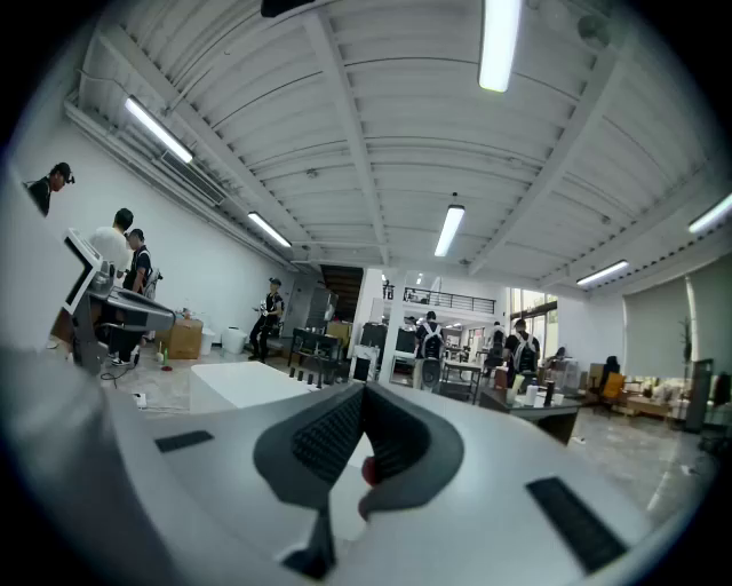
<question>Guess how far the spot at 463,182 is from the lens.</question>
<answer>I'd estimate 1.58 m.</answer>
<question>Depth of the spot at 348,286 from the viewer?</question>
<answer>About 4.94 m.</answer>
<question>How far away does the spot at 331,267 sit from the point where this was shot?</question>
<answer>The depth is 4.65 m.</answer>
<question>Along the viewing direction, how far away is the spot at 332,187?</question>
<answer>2.08 m or so.</answer>
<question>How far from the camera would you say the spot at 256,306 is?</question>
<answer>I'd say 4.09 m.</answer>
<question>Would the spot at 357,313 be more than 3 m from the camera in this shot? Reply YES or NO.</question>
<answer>YES</answer>
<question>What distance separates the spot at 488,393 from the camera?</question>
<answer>The camera is 1.20 m from the spot at 488,393.</answer>
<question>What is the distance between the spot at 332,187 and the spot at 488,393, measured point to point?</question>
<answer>Somewhere around 2.90 m.</answer>
